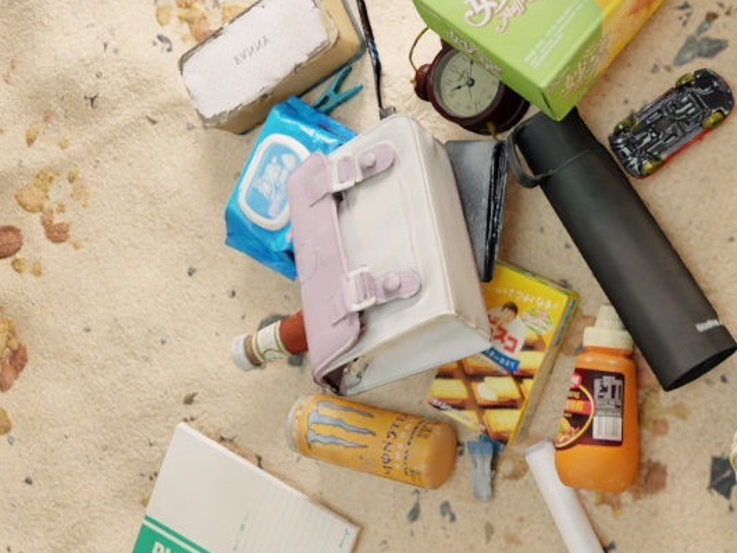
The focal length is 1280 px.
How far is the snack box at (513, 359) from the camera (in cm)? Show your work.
Edge pixels: (543, 278), (463, 435)
Physical size ≈ 14.9 cm
Apparent size = sqrt((543 - 463)^2 + (435 - 278)^2) = 176 px
Depth = focal length * physical size / apparent size = 1280 * 14.9 / 176 = 108.4 cm
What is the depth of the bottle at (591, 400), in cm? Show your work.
Edge pixels: (603, 304), (603, 492)
Physical size ≈ 15.1 cm
Apparent size = 492 - 304 = 188 px
Depth = focal length * physical size / apparent size = 1280 * 15.1 / 188 = 102.8 cm
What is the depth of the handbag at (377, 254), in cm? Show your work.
Edge pixels: (356, 136), (409, 376)
Physical size ≈ 20.1 cm
Apparent size = sqrt((409 - 356)^2 + (376 - 136)^2) = 246 px
Depth = focal length * physical size / apparent size = 1280 * 20.1 / 246 = 104.6 cm
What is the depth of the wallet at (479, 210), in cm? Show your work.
Edge pixels: (453, 140), (490, 280)
Physical size ≈ 12.4 cm
Apparent size = sqrt((490 - 453)^2 + (280 - 140)^2) = 145 px
Depth = focal length * physical size / apparent size = 1280 * 12.4 / 145 = 109.5 cm
